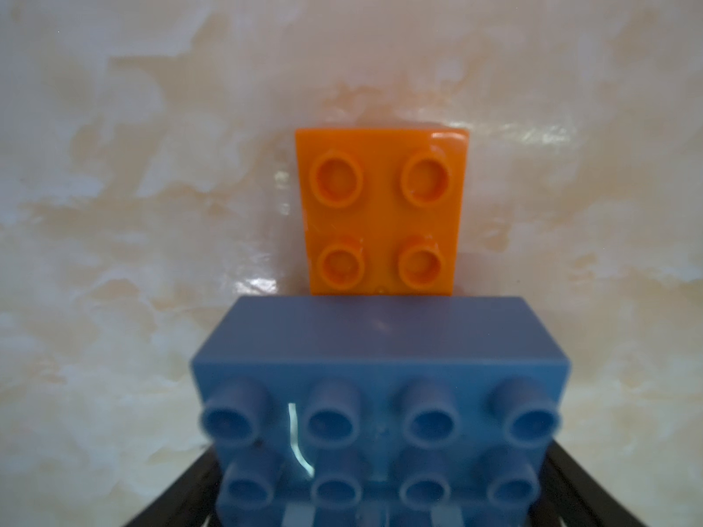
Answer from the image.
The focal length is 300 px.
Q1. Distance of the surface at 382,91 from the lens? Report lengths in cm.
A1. I'd estimate 6.8 cm.

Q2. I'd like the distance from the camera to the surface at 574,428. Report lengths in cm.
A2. Close to 10.5 cm.

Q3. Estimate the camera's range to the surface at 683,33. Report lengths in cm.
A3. That's 5.8 cm.

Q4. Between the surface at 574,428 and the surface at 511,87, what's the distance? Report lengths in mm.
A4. Close to 114 mm.

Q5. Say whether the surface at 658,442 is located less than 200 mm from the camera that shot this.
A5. yes

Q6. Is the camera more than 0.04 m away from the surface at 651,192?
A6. yes

